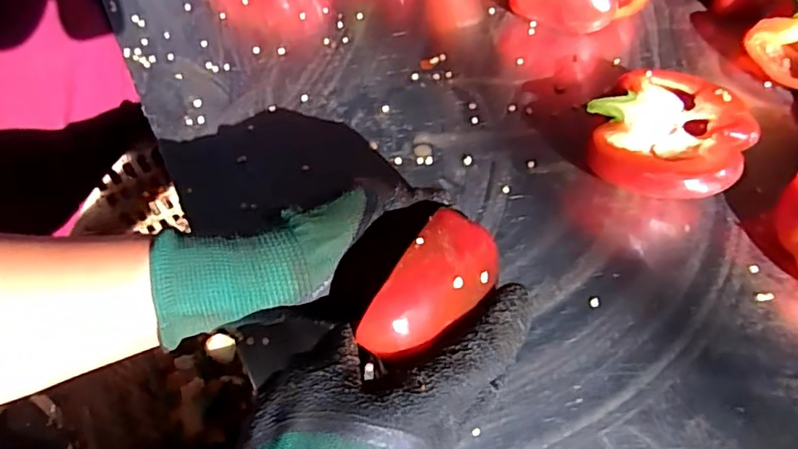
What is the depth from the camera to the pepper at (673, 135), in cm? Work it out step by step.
Edges: (590, 135), (760, 135)
Physical span across the line of sight ≈ 12.0 cm
Span in pixels = 760 - 590 = 170 px
Focal length ≈ 580 px
Depth = focal length * physical span / span in pixels = 580 * 12.0 / 170 = 40.9 cm
